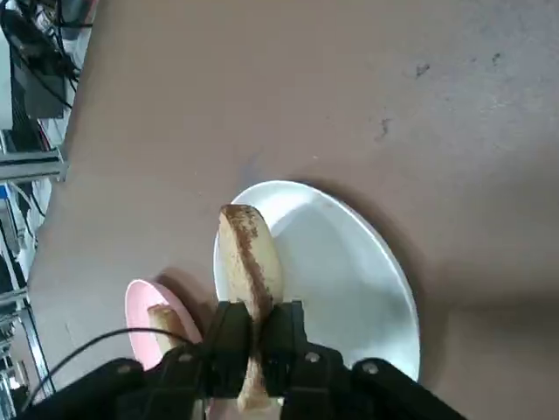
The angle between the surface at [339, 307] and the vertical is 87 degrees.
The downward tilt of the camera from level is 44 degrees.
